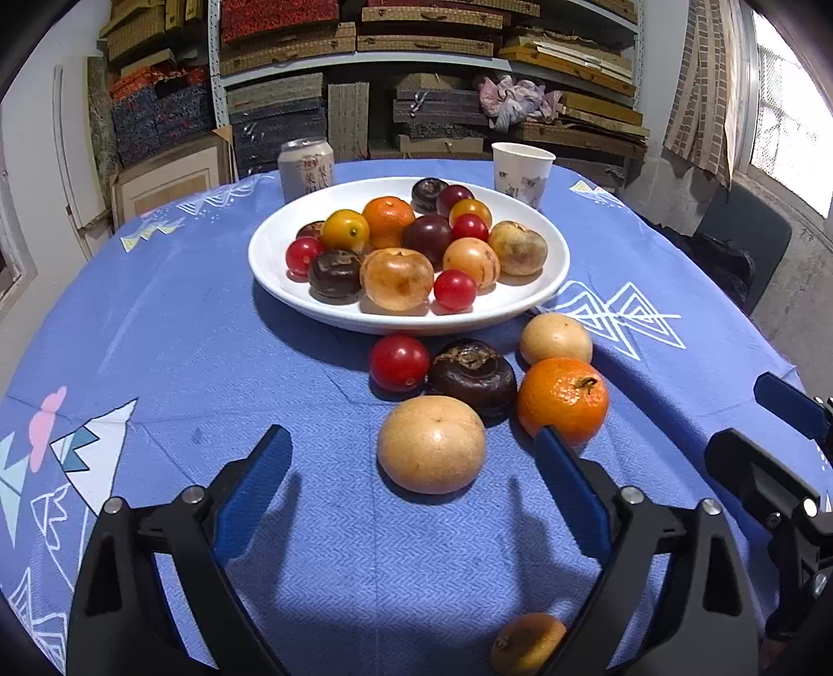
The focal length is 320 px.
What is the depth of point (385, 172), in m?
0.43
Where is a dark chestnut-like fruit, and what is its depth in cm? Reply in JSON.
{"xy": [333, 271], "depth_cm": 19.7}
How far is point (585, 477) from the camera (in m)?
0.07
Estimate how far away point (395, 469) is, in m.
0.12
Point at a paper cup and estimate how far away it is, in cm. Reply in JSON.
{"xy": [521, 167], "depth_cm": 28.4}
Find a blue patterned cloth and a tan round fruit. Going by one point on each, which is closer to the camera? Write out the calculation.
Blue patterned cloth: pixel (163, 362), depth ≈ 17.7 cm
Tan round fruit: pixel (432, 440), depth ≈ 11.6 cm
Depths: 11.6 < 17.7
Closer: tan round fruit
